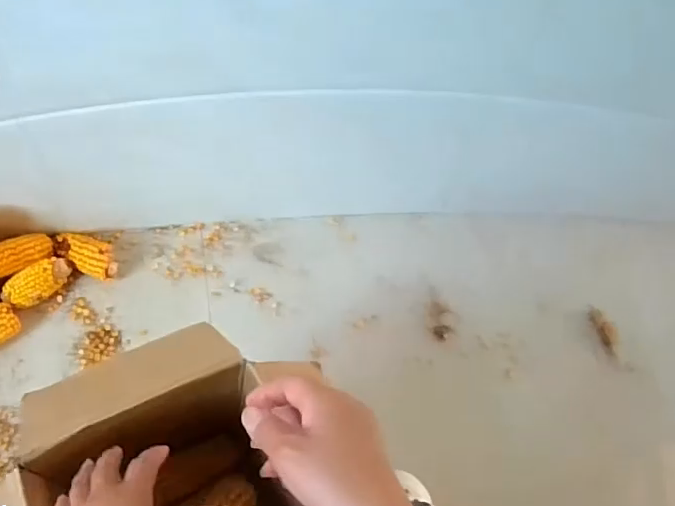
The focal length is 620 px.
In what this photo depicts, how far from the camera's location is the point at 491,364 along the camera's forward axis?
0.916 meters

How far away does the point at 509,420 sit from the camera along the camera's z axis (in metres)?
0.885

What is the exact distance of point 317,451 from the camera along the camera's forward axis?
0.334 m

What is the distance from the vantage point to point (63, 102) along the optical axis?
65.6 cm

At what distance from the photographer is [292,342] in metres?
0.902

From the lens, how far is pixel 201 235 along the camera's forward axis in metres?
0.936

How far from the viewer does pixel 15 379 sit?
77.0cm

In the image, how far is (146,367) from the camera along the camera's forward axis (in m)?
0.531

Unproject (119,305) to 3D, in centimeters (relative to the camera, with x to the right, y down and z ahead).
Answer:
(-31.8, 7.3, 86.6)

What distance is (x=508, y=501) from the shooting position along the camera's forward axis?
85.2cm
